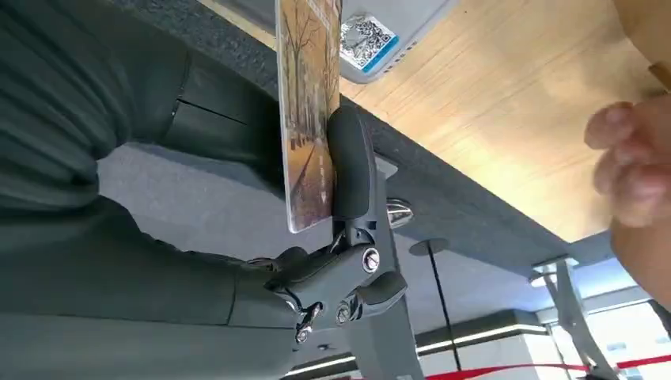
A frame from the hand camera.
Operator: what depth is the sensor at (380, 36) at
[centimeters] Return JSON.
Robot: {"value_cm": 14.3}
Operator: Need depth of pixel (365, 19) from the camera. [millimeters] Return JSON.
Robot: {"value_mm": 136}
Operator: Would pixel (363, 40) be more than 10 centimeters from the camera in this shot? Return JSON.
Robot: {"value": true}
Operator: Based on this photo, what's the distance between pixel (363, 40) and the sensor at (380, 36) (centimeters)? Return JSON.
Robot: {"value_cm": 0.7}
